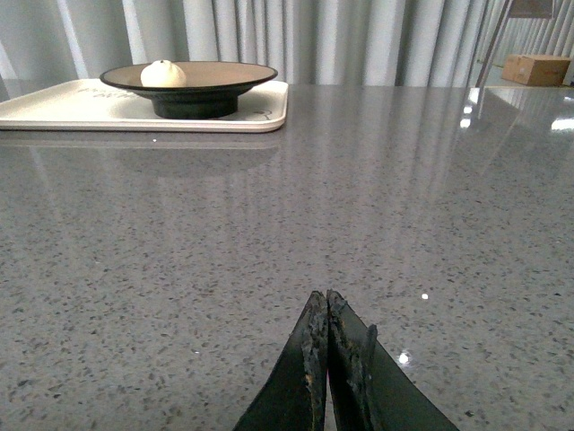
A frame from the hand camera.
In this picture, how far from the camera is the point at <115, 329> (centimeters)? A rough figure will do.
approx. 16 centimetres
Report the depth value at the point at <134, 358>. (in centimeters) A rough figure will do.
approx. 15 centimetres
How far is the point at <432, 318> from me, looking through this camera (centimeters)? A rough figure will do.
approx. 17 centimetres
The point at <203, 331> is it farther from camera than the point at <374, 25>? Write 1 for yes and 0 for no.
0
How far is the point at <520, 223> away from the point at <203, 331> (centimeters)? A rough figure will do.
approx. 22 centimetres
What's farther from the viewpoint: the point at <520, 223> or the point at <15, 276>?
the point at <520, 223>
